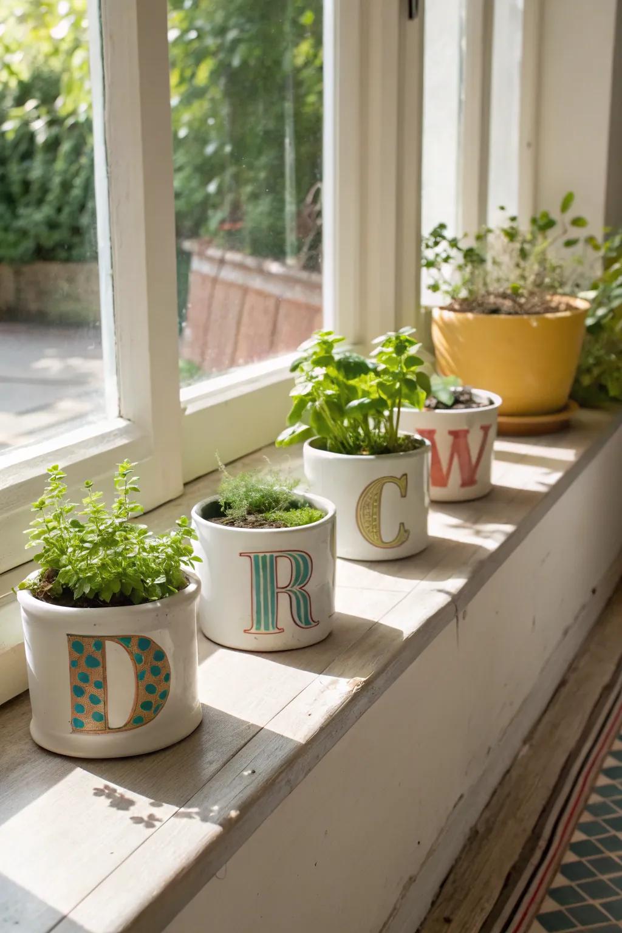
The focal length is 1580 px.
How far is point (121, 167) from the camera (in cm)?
125.3
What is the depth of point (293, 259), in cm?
160.2
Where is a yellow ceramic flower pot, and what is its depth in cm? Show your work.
Location: (514, 353)
Edges: (435, 347), (577, 358)
Size in pixels = √((577 − 435)² + (358 − 347)²) = 142 px
Actual size ≈ 15.5 cm
Depth = focal length × actual size ÷ size in pixels = 1580 × 15.5 ÷ 142 = 172.5 cm
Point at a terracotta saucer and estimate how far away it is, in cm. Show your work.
Location: (536, 422)
Edges: (497, 429), (577, 410)
Size in pixels = √((577 − 497)² + (429 − 410)²) = 82 px
Actual size ≈ 9.1 cm
Depth = focal length × actual size ÷ size in pixels = 1580 × 9.1 ÷ 82 = 175.3 cm
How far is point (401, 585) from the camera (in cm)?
126.4
